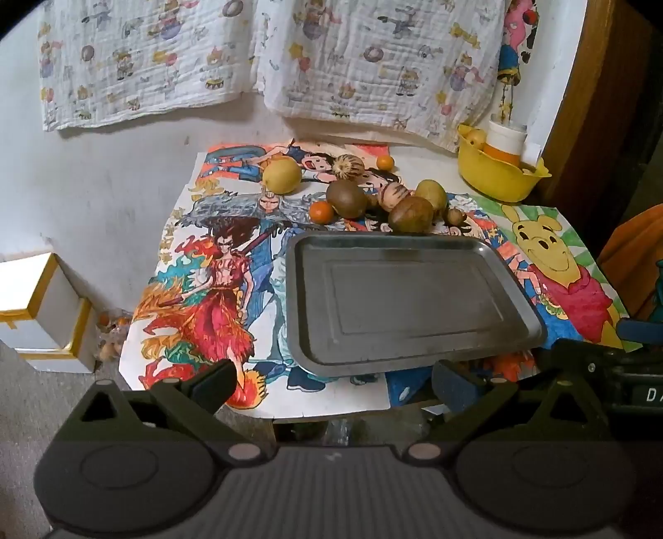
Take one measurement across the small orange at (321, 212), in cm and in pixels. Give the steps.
Physical size ≈ 3.6 cm
Edges: (308, 212), (335, 212)
Size in pixels = 335 − 308 = 27 px
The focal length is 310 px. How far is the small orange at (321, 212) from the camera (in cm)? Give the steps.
Distance = focal length × physical size ÷ size in pixels = 310 × 3.6 ÷ 27 = 41.3 cm
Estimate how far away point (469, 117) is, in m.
0.545
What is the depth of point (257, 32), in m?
0.376
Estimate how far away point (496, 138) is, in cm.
47.8
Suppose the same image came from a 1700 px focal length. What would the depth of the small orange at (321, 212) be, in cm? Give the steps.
Distance = focal length × physical size ÷ size in pixels = 1700 × 3.6 ÷ 27 = 226.7 cm
